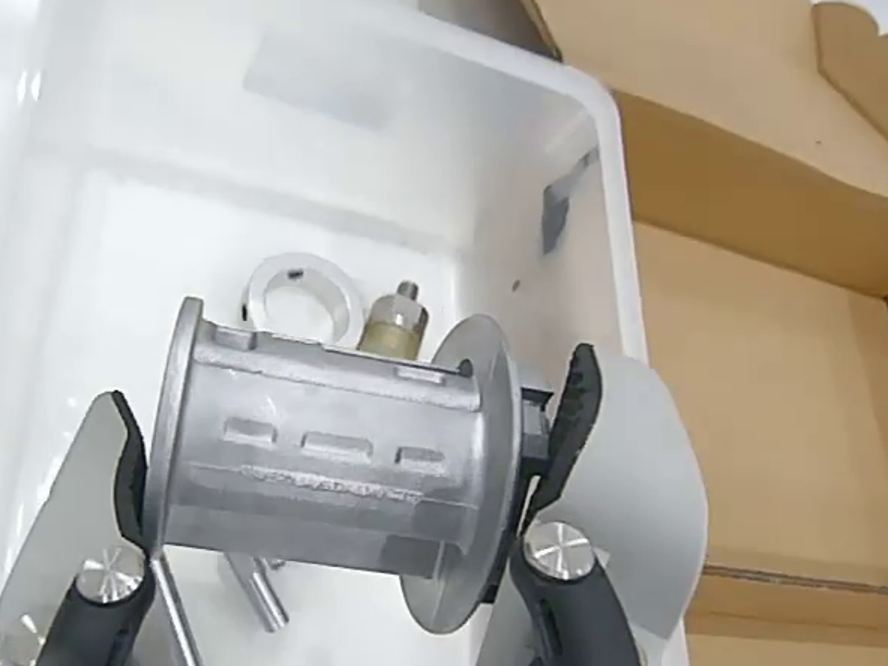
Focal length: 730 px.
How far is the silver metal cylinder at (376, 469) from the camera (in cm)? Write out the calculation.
Real span ≈ 5.3 cm
Edges: (151, 457), (518, 478)
Span in the image = √((518 - 151)² + (478 - 457)²) = 368 px
Depth = focal length × real span / span in the image = 730 × 5.3 / 368 = 10.5 cm
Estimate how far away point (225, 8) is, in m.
0.241
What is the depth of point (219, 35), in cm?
25.0
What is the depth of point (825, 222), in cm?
40.4
